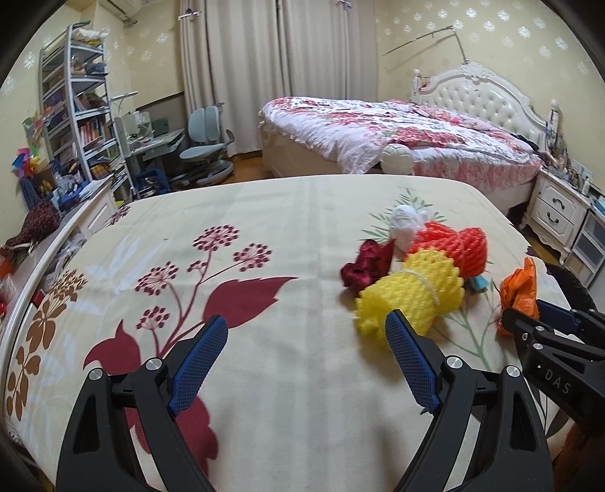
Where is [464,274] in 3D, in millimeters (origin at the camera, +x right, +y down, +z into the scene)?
(130, 16, 155)

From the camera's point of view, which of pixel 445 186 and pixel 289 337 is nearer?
pixel 289 337

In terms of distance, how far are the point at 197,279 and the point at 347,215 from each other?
187 millimetres

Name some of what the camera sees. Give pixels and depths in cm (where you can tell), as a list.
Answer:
- curtains [280,68]: 207.2 cm
- yellow foam net [411,299]
- flower-print desk [287,227]: 27.0 cm
- floral bed [397,132]: 65.2 cm

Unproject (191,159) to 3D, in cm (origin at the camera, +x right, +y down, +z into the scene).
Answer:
(-105.2, -89.1, 186.4)

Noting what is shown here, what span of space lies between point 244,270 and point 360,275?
0.109 metres

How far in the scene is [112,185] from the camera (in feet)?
3.832

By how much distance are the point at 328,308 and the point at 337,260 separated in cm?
5.6

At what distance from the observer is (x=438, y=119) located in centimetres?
140.9

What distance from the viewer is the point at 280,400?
0.124 meters

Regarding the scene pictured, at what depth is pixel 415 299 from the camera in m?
0.129

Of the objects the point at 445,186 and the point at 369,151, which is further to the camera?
the point at 369,151

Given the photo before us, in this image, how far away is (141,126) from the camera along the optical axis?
165.4cm

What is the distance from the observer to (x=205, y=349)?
0.089 meters

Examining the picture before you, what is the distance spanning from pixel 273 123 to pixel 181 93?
164.5 cm

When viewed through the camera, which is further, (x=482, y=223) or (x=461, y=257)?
(x=482, y=223)

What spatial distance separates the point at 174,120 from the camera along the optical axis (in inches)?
81.76

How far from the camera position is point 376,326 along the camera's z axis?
0.140 metres
